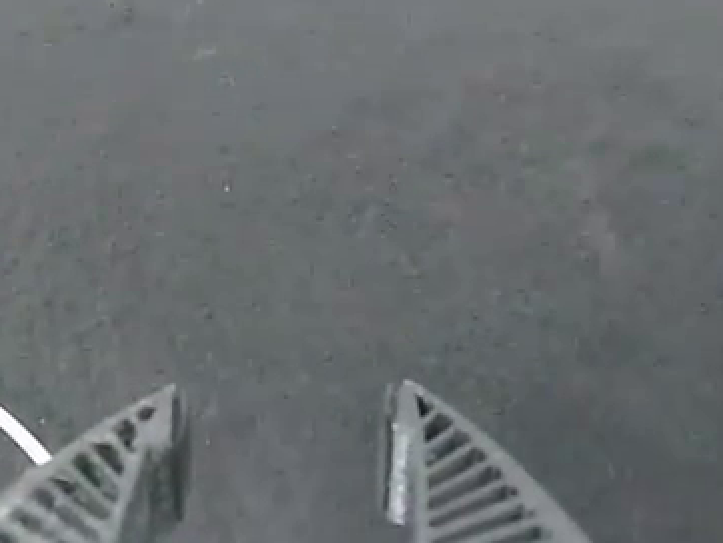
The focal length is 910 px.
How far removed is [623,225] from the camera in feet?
0.766

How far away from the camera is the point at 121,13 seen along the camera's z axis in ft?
0.915

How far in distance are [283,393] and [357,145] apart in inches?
3.04

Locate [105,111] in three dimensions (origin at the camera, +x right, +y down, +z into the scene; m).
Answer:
(-0.074, -0.046, 0.255)

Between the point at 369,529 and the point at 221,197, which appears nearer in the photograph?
the point at 369,529

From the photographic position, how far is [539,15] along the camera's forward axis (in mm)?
278

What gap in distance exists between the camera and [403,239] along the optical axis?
230 mm

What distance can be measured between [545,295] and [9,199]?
0.141 meters

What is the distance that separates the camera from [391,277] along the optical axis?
8.80 inches

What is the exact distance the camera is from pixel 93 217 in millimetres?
232

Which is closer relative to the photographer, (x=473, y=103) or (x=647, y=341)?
(x=647, y=341)

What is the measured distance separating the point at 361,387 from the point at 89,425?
0.203 feet

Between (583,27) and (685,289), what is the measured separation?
9.2 centimetres

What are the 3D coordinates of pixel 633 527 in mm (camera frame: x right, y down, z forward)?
(54, 51, 191)

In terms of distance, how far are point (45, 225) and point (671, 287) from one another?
156 mm

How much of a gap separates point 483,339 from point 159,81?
123 millimetres

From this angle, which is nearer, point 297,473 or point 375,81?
point 297,473

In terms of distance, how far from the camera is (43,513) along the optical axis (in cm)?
10.3

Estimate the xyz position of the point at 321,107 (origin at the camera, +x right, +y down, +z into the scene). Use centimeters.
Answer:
(-1.1, -4.6, 25.6)

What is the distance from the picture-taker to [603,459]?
199 mm

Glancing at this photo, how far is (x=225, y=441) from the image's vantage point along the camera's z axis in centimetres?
19.8
